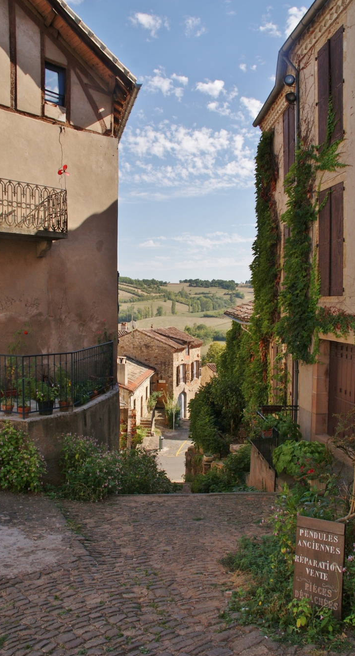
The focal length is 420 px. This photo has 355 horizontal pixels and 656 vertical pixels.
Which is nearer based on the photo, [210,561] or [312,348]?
[210,561]

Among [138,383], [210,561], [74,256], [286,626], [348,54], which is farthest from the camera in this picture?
[138,383]

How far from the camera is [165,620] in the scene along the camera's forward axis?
359 cm

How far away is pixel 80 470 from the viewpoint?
7133 millimetres

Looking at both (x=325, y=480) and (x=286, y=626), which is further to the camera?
(x=325, y=480)

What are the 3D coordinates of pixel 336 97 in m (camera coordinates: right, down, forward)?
(2.66, -3.87, 7.09)

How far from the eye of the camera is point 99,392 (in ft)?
31.9

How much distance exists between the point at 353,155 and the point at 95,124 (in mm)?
6600

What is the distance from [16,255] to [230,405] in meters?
8.64

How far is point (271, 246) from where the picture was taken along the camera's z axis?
11164 millimetres

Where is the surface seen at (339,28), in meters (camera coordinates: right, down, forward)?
(2.66, -4.92, 6.95)

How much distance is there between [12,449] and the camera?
22.0 feet

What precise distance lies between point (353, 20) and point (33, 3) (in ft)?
22.0

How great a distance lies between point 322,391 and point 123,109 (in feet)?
29.0

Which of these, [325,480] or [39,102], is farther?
[39,102]

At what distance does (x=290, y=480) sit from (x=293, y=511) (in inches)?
154

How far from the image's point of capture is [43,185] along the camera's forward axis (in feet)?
31.6

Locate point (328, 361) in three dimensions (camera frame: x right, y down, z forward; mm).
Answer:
(2878, 635, 8065)

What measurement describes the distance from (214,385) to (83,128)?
9.49 metres

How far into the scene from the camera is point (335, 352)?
7881mm

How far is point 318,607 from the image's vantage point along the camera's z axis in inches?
132

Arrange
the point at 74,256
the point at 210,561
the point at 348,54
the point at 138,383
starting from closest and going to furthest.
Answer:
the point at 210,561, the point at 348,54, the point at 74,256, the point at 138,383

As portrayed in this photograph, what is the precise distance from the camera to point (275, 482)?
25.9 ft
